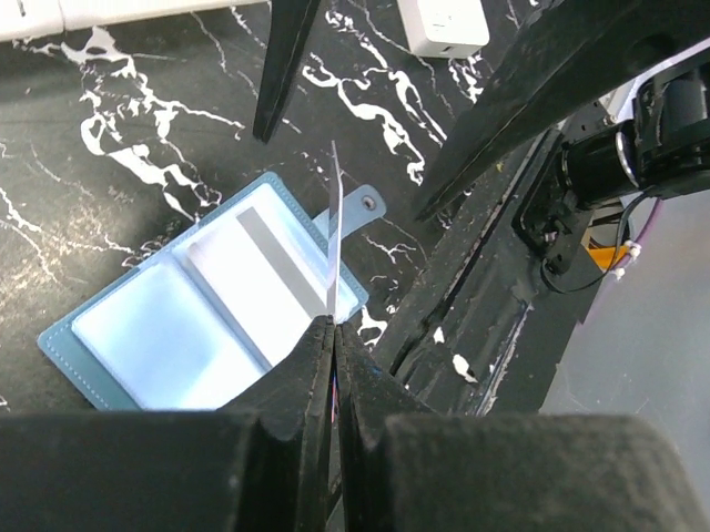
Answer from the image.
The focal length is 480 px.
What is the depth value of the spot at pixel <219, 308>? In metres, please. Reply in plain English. The estimated depth of the spot at pixel <219, 308> from the camera is 0.26 m.
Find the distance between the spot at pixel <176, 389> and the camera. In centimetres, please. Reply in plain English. From where the picture was taken, the spot at pixel <176, 389> is about 24 cm away.
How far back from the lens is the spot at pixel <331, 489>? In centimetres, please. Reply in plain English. The estimated depth of the spot at pixel <331, 489> from the camera is 10 cm.
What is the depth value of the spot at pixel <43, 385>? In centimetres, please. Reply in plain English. The estimated depth of the spot at pixel <43, 385> from the camera is 22 cm.
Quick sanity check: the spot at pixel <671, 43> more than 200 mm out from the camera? no
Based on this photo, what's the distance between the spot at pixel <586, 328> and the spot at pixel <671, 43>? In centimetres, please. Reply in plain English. Going straight from the spot at pixel <586, 328> to the spot at pixel <671, 43> covers 38 cm.
